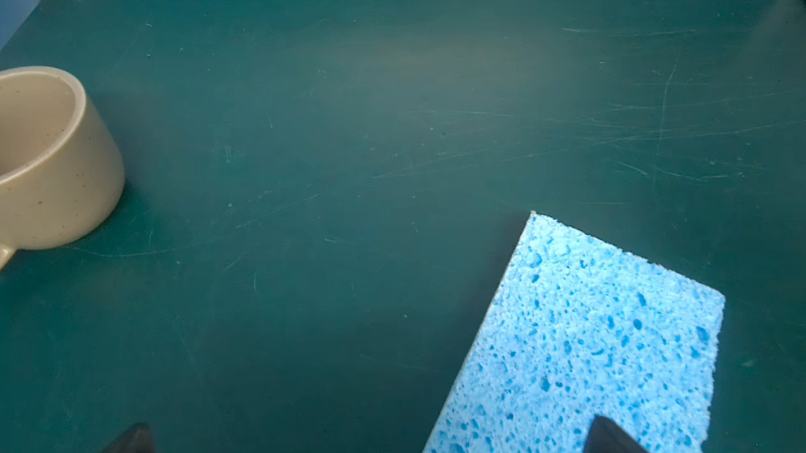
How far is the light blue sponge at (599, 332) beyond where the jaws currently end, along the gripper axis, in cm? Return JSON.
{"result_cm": 5}

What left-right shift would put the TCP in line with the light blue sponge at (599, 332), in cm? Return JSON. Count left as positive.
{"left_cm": -8}

